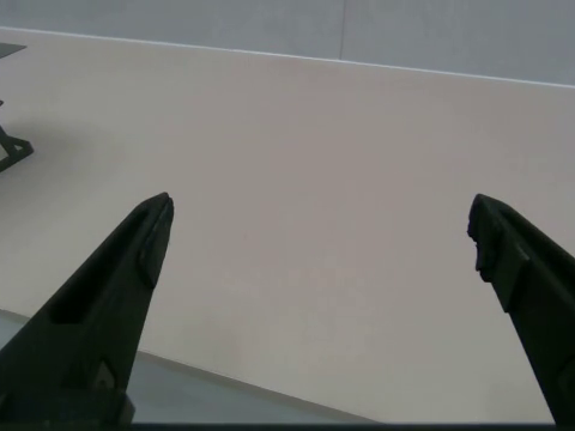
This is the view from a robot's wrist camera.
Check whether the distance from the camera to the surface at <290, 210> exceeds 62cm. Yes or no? No
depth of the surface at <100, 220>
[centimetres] Roughly 40cm
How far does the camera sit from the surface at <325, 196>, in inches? Roughly 17in
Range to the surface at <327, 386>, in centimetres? Roughly 28cm
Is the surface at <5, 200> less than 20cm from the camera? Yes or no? No
